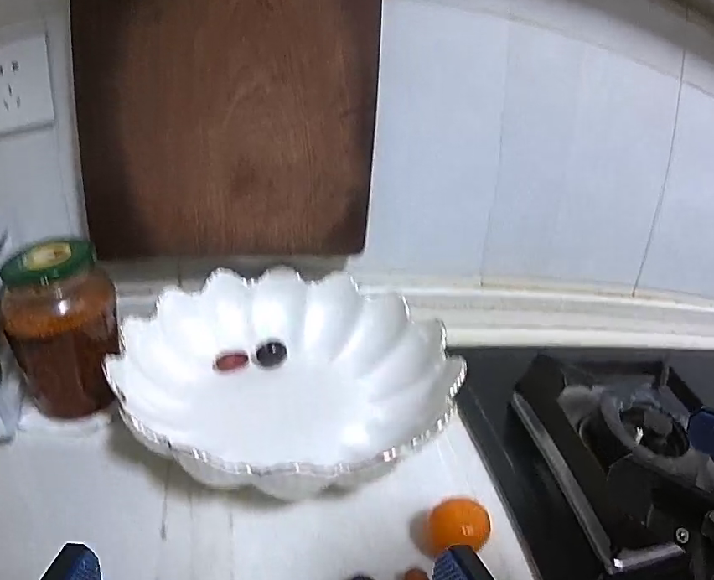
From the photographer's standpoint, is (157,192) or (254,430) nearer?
(254,430)

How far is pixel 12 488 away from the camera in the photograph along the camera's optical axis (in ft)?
1.038

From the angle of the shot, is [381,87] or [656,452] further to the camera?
[381,87]

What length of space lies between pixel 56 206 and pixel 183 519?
340mm

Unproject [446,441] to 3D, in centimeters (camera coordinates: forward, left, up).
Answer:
(42.5, -7.9, -12.6)

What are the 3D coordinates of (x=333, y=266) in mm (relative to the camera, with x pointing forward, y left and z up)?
(555, 25, 26)

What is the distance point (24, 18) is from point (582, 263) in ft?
2.206

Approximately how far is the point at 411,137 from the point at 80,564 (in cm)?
49.0

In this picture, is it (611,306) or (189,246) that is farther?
(611,306)

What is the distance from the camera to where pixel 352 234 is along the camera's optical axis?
507 millimetres

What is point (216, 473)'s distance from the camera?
0.293m

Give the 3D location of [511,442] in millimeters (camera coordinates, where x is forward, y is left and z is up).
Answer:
(429, -140, -127)

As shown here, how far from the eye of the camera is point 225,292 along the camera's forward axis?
50.4 cm

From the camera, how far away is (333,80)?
440 millimetres

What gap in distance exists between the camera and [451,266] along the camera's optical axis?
0.588m

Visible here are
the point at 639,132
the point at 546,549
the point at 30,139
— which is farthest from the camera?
the point at 639,132

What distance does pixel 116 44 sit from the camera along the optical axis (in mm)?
381

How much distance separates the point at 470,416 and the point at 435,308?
0.543ft

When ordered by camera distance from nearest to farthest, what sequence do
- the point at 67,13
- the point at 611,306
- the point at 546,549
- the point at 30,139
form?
1. the point at 546,549
2. the point at 67,13
3. the point at 30,139
4. the point at 611,306

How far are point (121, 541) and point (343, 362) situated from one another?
0.884 ft

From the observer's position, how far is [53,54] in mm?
388

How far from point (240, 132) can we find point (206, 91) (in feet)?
0.158

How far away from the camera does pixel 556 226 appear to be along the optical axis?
0.591m
